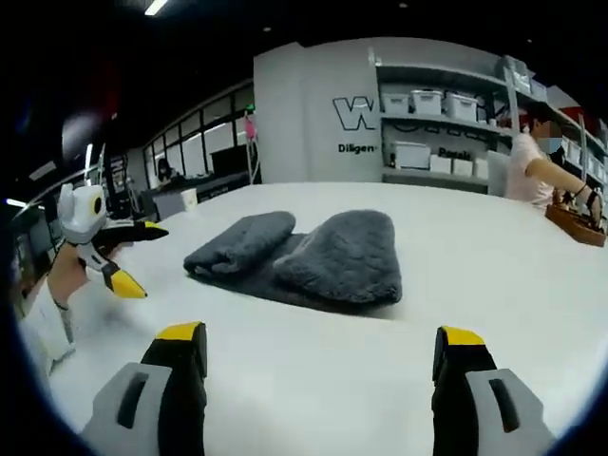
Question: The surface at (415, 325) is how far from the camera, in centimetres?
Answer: Its depth is about 17.0 cm.

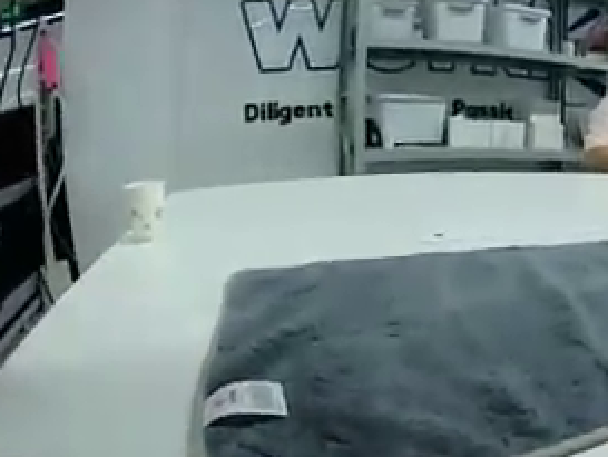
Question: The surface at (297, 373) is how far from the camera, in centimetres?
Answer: Its depth is about 30.2 cm.

